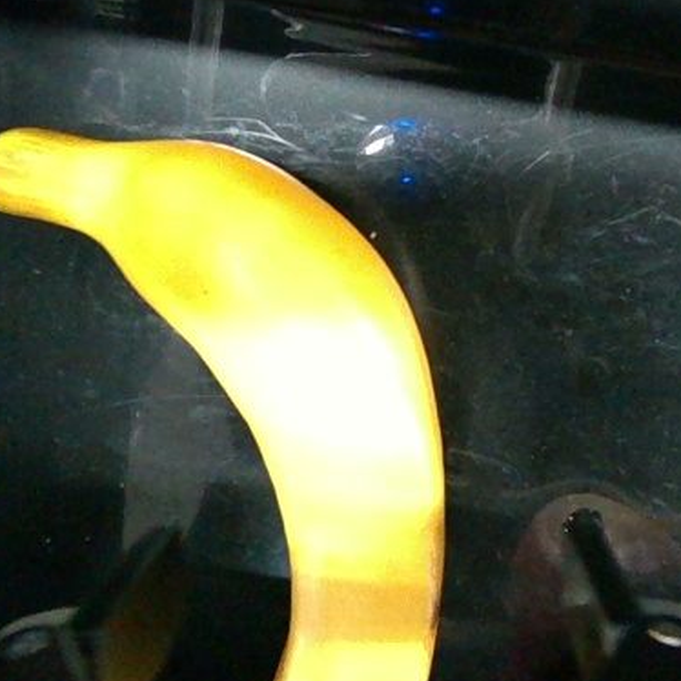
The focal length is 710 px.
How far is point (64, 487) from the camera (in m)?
0.175
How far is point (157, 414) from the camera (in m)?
0.170
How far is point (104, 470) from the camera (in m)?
0.174
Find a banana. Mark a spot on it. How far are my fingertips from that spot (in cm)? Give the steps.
Where the fingertips would meet: at (376, 546), depth ≈ 16.4 cm
Banana: at (326, 397), depth ≈ 12.6 cm
Forward = object depth - fingertip depth = 12.6 - 16.4 = -3.8 cm
Right of the fingertips ≈ -0.6 cm
Down from the fingertips ≈ -4.1 cm
Total distance = √(forward² + right² + down²) = √((-3.8)² + (-0.6)² + (-4.1)²) = 5.6 cm
